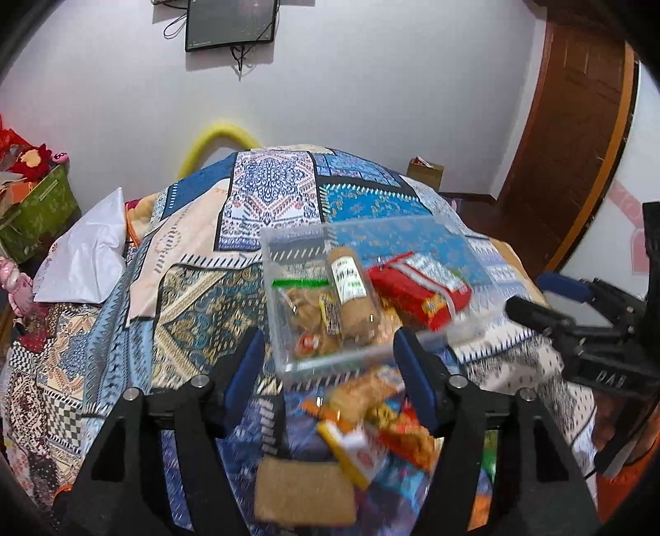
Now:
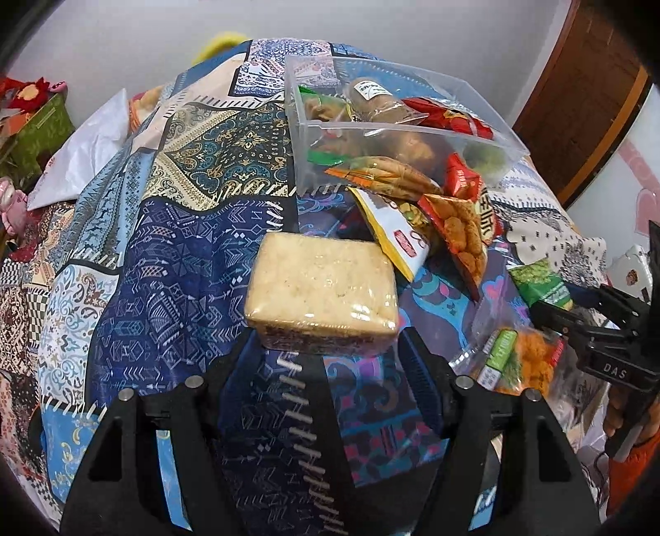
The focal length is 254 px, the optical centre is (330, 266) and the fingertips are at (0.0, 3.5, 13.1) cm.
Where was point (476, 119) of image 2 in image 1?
[455, 290]
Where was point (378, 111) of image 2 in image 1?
[350, 326]
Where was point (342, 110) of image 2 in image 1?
[317, 316]
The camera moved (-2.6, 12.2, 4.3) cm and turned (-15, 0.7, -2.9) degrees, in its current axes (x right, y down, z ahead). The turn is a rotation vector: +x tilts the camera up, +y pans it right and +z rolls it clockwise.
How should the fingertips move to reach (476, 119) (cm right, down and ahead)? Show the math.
In image 1: (455, 290)
Lens distortion: too large to triangulate
Depth ≈ 19.2 cm
Right of the camera ≈ 14.6 cm
Down from the camera ≈ -14.8 cm
From the fingertips = (right, down, depth) − fingertips = (14.6, -14.8, 19.2) − (0.0, 3.5, 13.1) = (14.6, -18.3, 6.1) cm
Between the fingers? no
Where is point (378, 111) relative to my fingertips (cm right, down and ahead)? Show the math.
In image 1: (350, 326)
Lens distortion: too large to triangulate
Depth ≈ 18.1 cm
Right of the camera ≈ 4.0 cm
Down from the camera ≈ -12.9 cm
From the fingertips = (right, down, depth) − fingertips = (4.0, -12.9, 18.1) − (0.0, 3.5, 13.1) = (4.0, -16.4, 5.0) cm
Between the fingers? no
